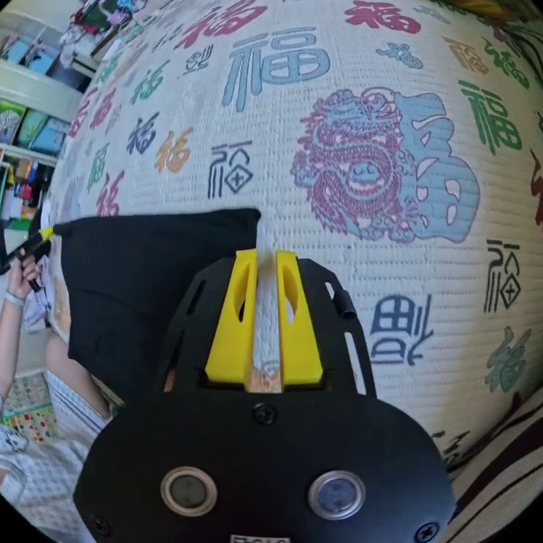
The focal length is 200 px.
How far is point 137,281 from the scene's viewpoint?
0.818 feet

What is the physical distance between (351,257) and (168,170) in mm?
239

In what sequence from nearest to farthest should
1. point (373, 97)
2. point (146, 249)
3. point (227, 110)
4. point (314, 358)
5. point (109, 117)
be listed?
point (314, 358)
point (373, 97)
point (227, 110)
point (146, 249)
point (109, 117)

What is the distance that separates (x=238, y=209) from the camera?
191mm

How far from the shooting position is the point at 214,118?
0.196 m

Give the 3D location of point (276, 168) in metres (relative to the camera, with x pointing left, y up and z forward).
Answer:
(-0.005, 0.097, 0.177)

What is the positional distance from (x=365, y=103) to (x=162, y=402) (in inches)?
10.15

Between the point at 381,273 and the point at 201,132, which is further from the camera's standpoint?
the point at 201,132

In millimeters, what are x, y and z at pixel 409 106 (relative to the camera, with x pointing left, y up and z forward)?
(-140, 162, 132)

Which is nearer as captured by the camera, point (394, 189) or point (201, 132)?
point (394, 189)

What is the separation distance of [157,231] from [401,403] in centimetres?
34.0

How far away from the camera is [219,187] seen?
0.650 feet

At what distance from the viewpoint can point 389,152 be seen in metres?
0.145

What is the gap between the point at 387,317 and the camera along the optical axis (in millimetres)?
158

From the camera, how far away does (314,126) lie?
0.534ft

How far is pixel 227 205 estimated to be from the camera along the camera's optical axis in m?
0.196

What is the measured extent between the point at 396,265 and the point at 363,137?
4.71 inches

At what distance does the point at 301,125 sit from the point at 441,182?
14.3 centimetres

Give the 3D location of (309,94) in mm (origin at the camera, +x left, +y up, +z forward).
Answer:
(-41, 184, 161)

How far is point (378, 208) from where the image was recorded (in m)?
0.154

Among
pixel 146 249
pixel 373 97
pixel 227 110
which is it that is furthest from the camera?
pixel 146 249

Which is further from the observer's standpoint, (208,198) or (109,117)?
(109,117)

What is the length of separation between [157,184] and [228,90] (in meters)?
0.152
